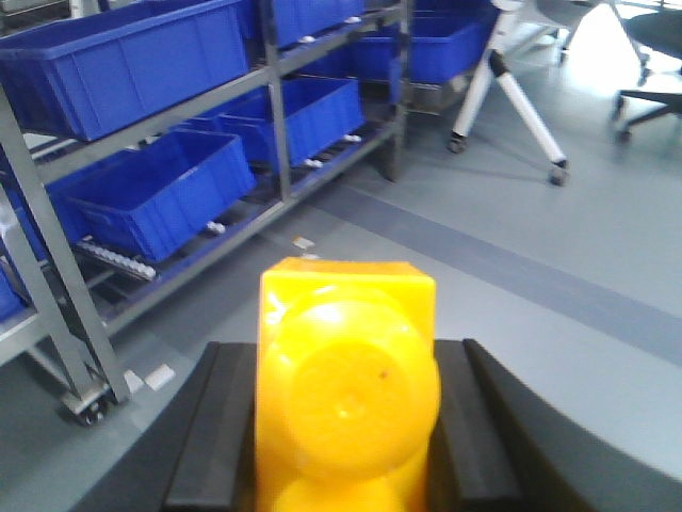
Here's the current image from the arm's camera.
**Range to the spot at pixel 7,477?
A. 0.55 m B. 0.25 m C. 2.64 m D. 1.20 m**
D

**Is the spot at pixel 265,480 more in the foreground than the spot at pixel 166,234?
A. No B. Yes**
B

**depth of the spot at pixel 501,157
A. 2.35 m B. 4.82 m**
A

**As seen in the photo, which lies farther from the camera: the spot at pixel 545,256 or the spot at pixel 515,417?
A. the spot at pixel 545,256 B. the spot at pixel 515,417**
A

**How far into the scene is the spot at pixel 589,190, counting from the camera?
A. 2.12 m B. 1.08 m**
A

